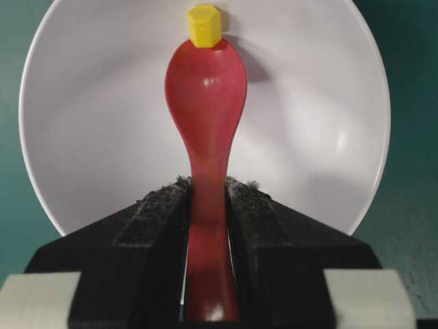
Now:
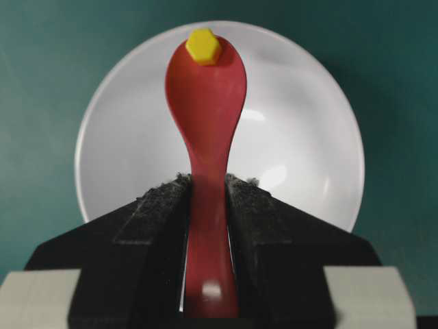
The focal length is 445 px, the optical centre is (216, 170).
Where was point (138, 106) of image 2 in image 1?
[100, 37]
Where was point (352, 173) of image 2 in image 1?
[375, 125]
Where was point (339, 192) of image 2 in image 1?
[357, 147]
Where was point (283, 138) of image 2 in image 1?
[287, 76]
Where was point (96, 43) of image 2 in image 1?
out of view
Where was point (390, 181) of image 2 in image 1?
[416, 127]
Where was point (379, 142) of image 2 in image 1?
[406, 79]
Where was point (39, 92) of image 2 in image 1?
out of view
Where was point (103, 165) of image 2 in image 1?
[60, 115]
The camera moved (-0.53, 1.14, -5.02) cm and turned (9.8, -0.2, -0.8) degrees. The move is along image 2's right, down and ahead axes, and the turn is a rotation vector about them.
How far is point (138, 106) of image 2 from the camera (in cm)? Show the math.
In image 1: (100, 37)
Lens distortion: small
Corrected for the turn = (100, 37) rotated by (-9.8, 0.2, 0.8) degrees = (107, 115)
Disparity in x = 107 − 138 = -31 px
Pixels from centre = 107 − 216 = -109 px
Depth = (focal length × move right − pixels from centre × move ahead) / disparity = (445 × (-0.53) − (-109) × (-5.02)) / (-31) = (-235.85 − 547.18) / (-31) = -783.03 / (-31) = 25.3 cm
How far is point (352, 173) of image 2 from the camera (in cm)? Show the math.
In image 1: (375, 125)
Lens distortion: small
Corrected for the turn = (375, 125) rotated by (-9.8, 0.2, 0.8) degrees = (376, 204)
Disparity in y = 204 − 173 = 31 px
Pixels from centre = 204 − 170 = 34 px
Depth = (focal length × move down − pixels from centre × move ahead) / disparity = (445 × 1.14 − 34 × (-5.02)) / 31 = (507.3 − (-170.68)) / 31 = 677.98 / 31 = 21.9 cm
